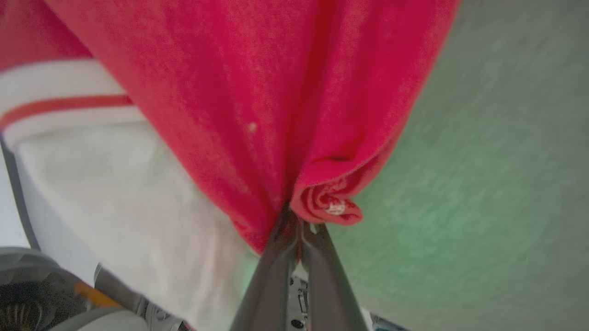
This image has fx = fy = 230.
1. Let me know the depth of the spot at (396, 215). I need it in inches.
3.7 inches.
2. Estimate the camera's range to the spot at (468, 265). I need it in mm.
92 millimetres.
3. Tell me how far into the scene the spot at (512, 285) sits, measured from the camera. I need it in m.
0.089 metres.
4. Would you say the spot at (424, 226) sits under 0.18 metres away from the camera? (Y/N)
Y.
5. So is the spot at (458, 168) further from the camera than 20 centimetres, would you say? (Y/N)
N.
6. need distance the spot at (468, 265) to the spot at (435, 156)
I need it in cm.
5.2 centimetres.
